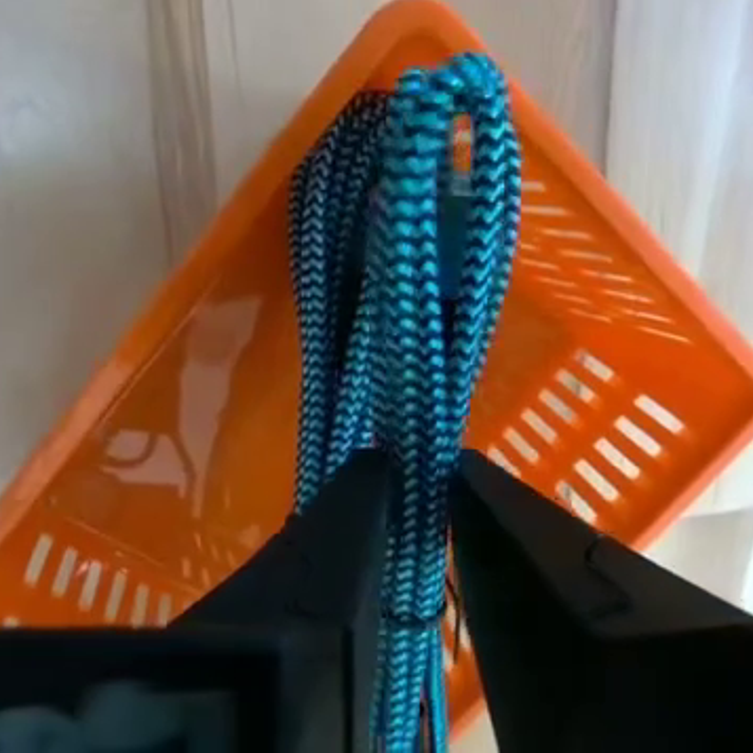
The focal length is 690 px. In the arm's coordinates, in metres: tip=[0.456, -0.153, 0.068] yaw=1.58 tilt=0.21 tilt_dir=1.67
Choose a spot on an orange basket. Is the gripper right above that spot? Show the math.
Orange basket: at (581, 355)
Going straight down, the gripper lands at: (431, 488)
Offset right in the picture ≈ 0.062 m
Offset up in the picture ≈ -0.003 m
Picture right, in the arm's axes = (cos(yaw), sin(yaw)) = (cos(1.58), sin(1.58)) = (-0.009, 1.000)
Picture up, in the arm's axes = (-sin(yaw), cos(yaw)) = (-1.000, -0.009)
Move = offset right × picture right + offset up × picture up = 0.062 × (-0.009, 1.000) + (-0.003) × (-1.000, -0.009) = (0.002, 0.062) m
Target = tip + move = (0.456, -0.153) + (0.002, 0.062) = (0.458, -0.091) m
Distance to move = √(0.002² + 0.062²) = 0.062 m
Lined up (within 0.02 m)? 0.062 ≥ 0.02, so no
